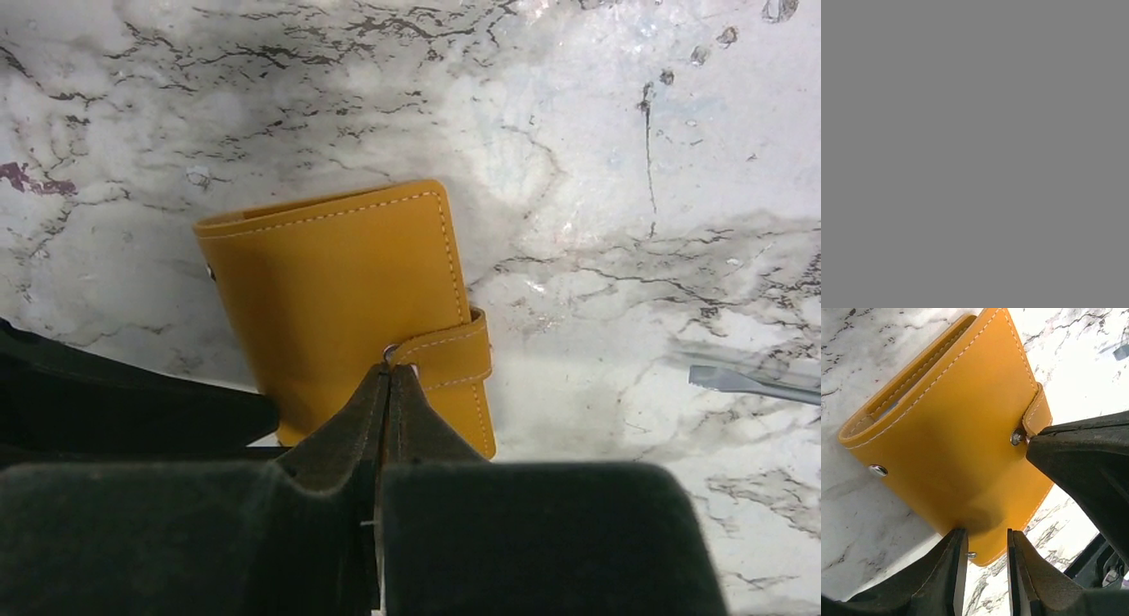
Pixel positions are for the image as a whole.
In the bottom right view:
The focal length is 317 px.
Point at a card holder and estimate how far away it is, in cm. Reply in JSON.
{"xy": [950, 437], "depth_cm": 11.9}
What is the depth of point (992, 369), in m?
0.122
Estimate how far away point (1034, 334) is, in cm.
15.5
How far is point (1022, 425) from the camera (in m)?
0.146
